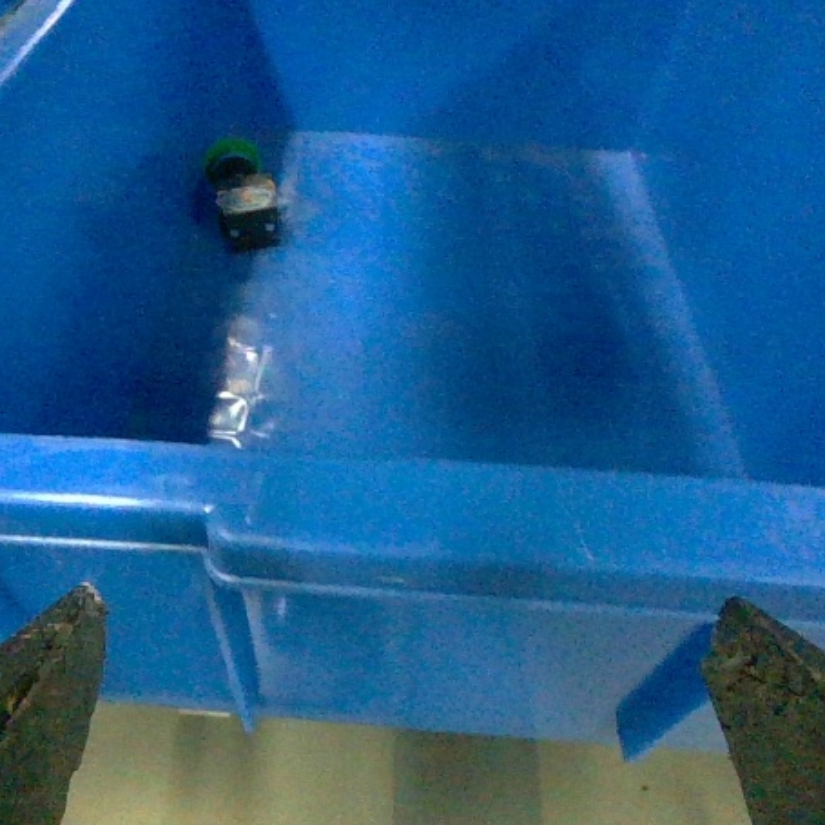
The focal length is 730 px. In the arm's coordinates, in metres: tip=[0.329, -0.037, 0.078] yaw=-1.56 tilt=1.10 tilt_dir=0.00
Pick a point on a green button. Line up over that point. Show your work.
Green button: pixel (238, 187)
Where the gripper would land: (354, 804)
Gap right in the image ≈ -0.076 m
Gap up in the image ≈ 0.358 m
Image right, in the arm's axes = (cos(yaw), sin(yaw)) = (cos(-1.56), sin(-1.56)) = (0.011, -1.000)
Image up, in the arm's axes = (-sin(yaw), cos(yaw)) = (1.000, 0.011)
Move = gap right × image right + gap up × image up = -0.076 × (0.011, -1.000) + 0.358 × (1.000, 0.011) = (0.357, 0.080) m
Target = tip + move = (0.329, -0.037) + (0.357, 0.080) = (0.686, 0.043) m
Length of the move = √(0.357² + 0.080²) = 0.366 m
Lined up before moving (within 0.02 m)? 0.366 ≥ 0.02, so no
